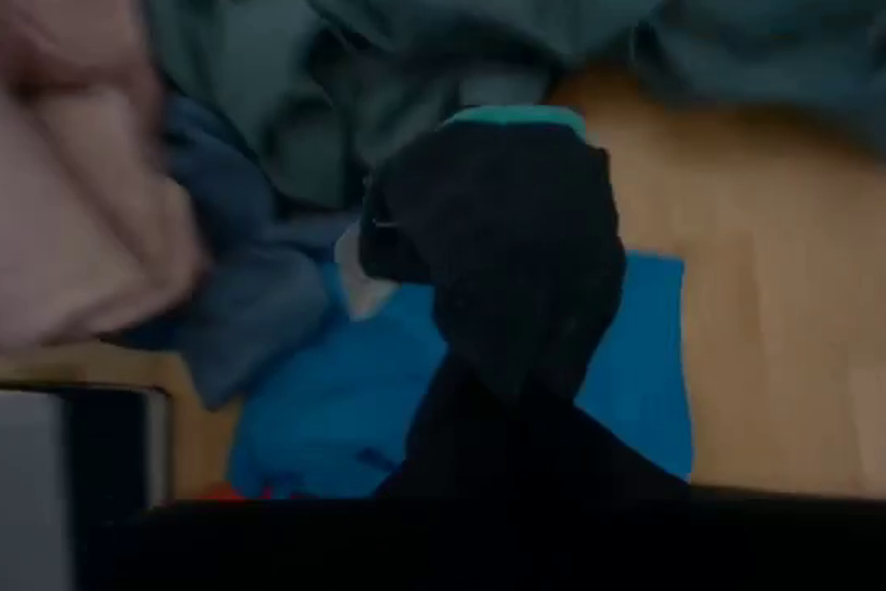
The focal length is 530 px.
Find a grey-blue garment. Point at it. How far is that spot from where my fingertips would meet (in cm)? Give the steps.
Where the fingertips would meet: pixel (507, 393), depth ≈ 11.0 cm
Grey-blue garment: pixel (255, 311), depth ≈ 25.9 cm
Ahead = object depth - fingertip depth = 25.9 - 11.0 = 14.9 cm
Right of the fingertips ≈ -10.9 cm
Down from the fingertips ≈ -1.4 cm
Distance = √(ahead² + right² + down²) = √(14.9² + (-10.9)² + (-1.4)²) = 18.5 cm
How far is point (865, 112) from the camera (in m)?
0.26
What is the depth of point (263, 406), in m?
0.26
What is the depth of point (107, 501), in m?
0.24
